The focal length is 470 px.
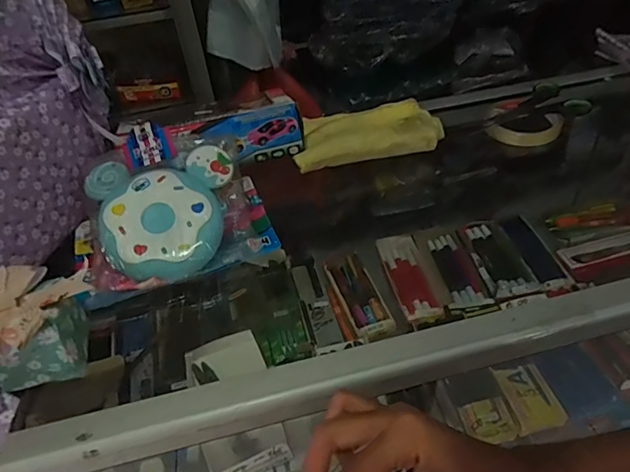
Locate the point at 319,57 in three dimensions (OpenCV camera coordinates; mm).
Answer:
(11, -450, 1193)

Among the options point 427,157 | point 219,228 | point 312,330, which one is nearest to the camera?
point 219,228

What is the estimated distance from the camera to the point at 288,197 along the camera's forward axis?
5.281 ft

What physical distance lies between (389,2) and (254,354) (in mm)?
936

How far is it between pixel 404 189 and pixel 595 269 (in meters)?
0.97

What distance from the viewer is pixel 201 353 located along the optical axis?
56.3 centimetres

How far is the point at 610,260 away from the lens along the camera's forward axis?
0.68m

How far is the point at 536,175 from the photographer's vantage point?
162.9 cm

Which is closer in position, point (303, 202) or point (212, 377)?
point (212, 377)

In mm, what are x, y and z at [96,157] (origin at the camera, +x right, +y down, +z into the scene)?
(-230, -83, 503)

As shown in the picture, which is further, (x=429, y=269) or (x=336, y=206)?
(x=336, y=206)

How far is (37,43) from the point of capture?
0.44 m

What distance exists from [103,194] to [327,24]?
0.87 m

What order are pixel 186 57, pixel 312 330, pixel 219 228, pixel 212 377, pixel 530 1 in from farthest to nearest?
1. pixel 530 1
2. pixel 186 57
3. pixel 312 330
4. pixel 212 377
5. pixel 219 228

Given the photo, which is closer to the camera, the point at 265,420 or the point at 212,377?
the point at 265,420

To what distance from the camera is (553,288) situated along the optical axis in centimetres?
64.9

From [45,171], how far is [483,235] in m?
0.59

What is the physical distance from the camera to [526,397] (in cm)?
54.0

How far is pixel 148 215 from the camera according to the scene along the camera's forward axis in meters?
0.42

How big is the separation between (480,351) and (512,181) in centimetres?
144.8

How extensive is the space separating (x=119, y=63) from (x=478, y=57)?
3.108ft

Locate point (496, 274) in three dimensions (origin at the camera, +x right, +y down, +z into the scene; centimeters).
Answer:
(26.9, 5.8, 69.9)

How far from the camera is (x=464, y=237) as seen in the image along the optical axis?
28.14 inches
